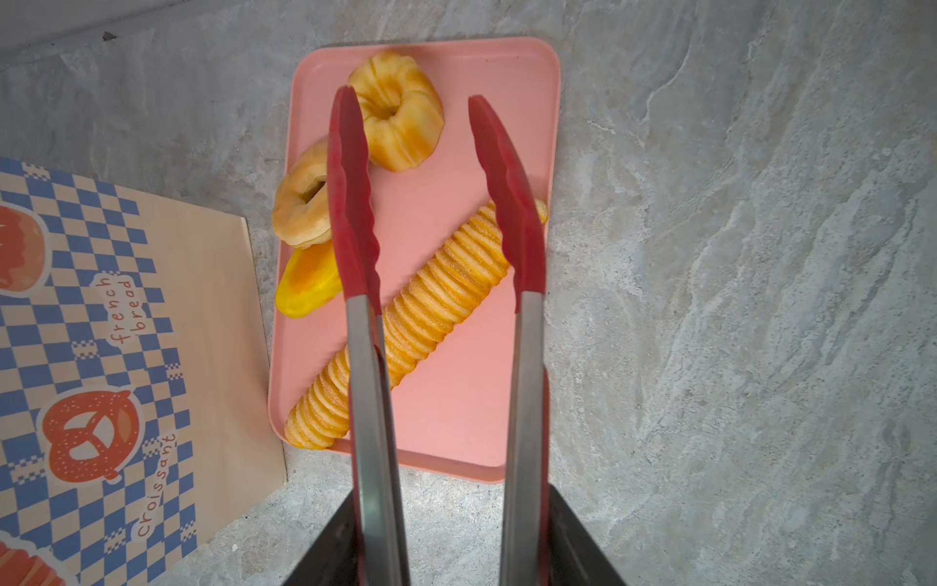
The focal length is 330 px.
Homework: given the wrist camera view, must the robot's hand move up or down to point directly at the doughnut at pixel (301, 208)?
Up.
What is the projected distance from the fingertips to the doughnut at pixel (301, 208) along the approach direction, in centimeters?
About 23.7cm.
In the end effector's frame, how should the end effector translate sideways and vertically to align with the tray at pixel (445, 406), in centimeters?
1.0cm to the left, 13.4cm down.
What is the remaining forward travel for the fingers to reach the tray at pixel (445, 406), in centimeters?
About 18.8cm.
